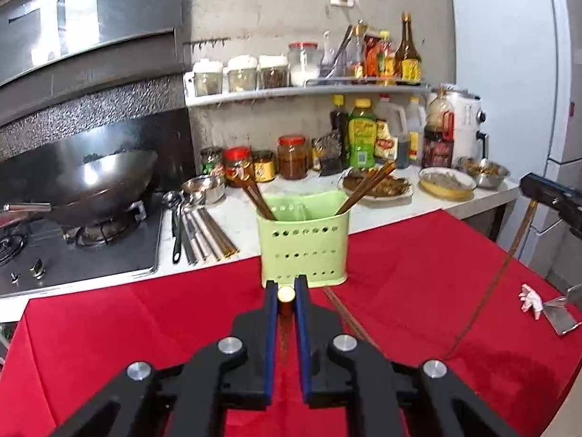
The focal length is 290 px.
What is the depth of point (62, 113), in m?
0.651
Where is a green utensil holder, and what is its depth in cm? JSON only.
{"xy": [308, 240], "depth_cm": 42.8}
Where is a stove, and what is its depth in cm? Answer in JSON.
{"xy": [46, 255], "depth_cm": 55.7}
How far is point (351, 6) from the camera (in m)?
0.771
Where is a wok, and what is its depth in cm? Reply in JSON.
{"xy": [91, 183], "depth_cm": 69.9}
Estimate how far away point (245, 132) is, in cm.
87.7
